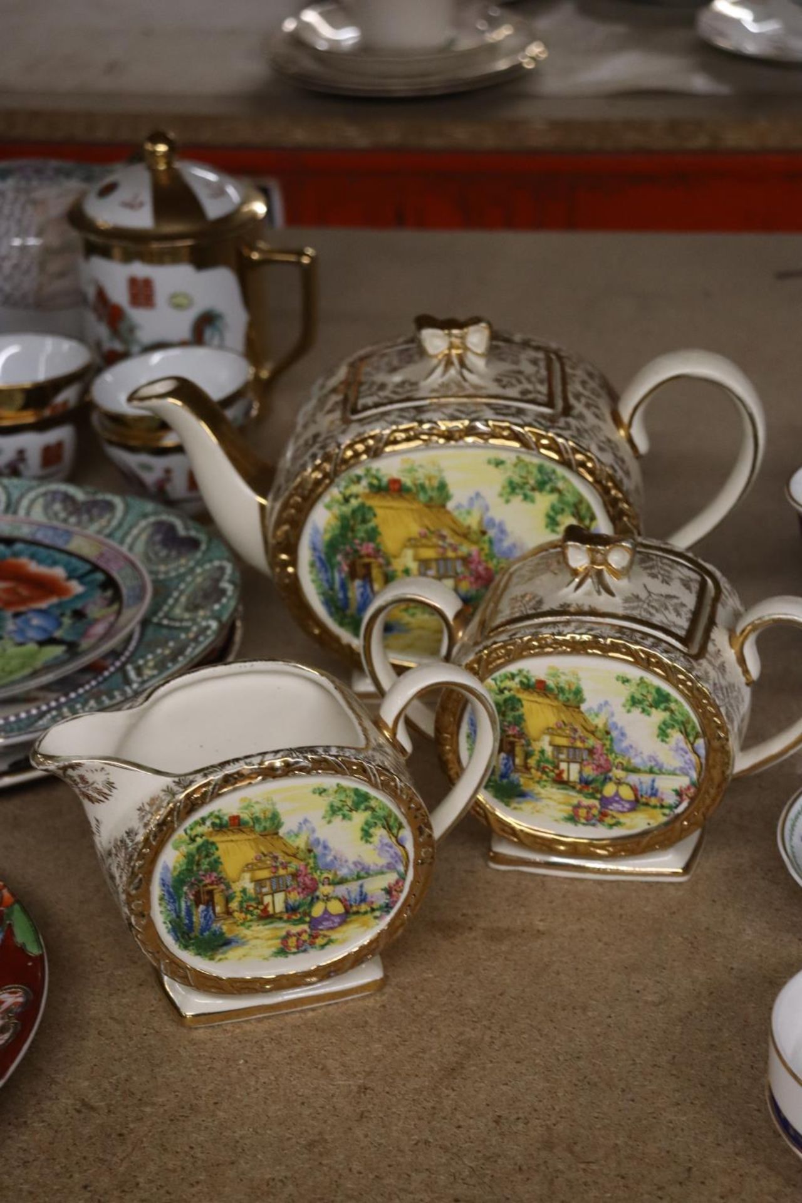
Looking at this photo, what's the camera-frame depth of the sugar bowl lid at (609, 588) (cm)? 67.1 centimeters
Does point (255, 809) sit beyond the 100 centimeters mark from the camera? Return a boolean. false
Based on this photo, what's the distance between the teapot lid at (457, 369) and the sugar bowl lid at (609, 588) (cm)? 12.1 centimeters
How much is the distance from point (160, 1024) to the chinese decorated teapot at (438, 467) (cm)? 21.2 centimeters
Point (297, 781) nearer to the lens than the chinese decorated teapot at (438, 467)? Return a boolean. true
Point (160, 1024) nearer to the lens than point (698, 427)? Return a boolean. true
